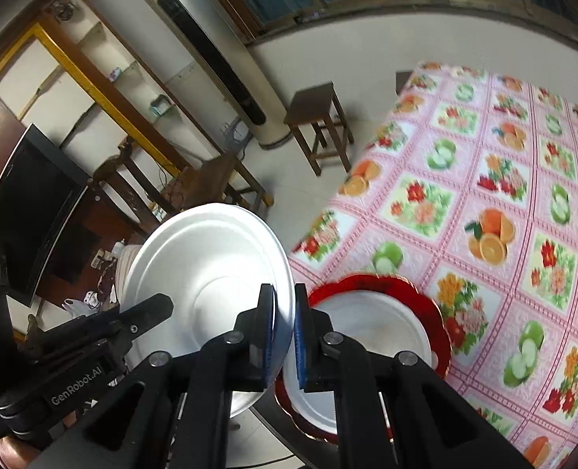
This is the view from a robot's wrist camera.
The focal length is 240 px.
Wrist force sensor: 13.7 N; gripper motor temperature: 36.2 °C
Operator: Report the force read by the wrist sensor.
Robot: The wrist force sensor reads 13.7 N.
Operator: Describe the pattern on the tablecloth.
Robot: It has a grid of squares printed with flowers, oranges and green fruit.
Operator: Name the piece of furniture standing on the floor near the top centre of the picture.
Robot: It is a dark brown wooden stool.
Operator: Order the white plate @ column 374, row 325 and the pink fruit-print cloth @ column 480, row 192 by distance to the camera: which is closest?
Robot: the white plate
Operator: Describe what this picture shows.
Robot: A black gripper holds a white plate beside a table with a patterned cloth and more dishes on it, in a room with wooden seats, shelves and a dark screen.
